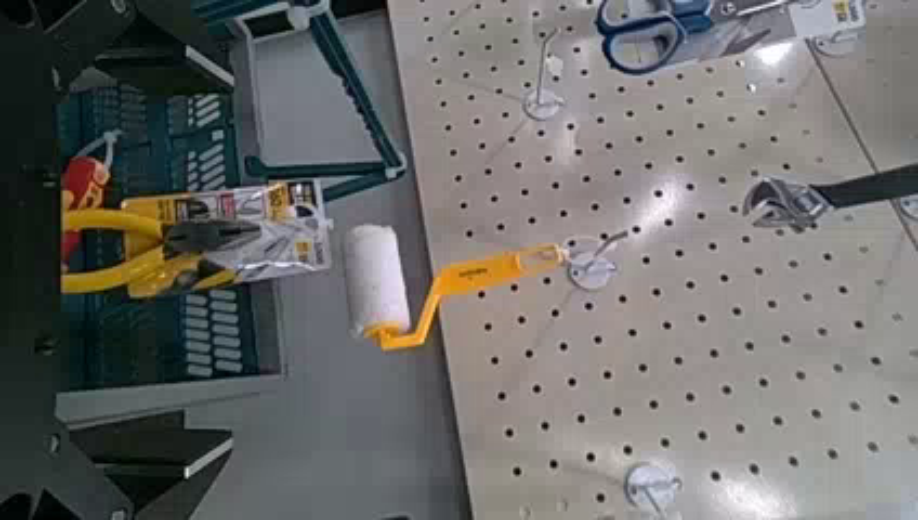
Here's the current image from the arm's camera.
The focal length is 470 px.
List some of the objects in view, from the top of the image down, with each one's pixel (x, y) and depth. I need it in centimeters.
metal pegboard hook: [841, 44], 44.5 cm
metal pegboard hook: [542, 105], 46.0 cm
teal plastic basket: [165, 146], 37.5 cm
red and yellow tool: [85, 178], 33.3 cm
yellow pliers: [178, 263], 31.8 cm
metal pegboard hook: [587, 269], 40.4 cm
yellow paint roller: [375, 280], 32.8 cm
white pegboard: [776, 373], 36.5 cm
metal pegboard hook: [650, 488], 34.9 cm

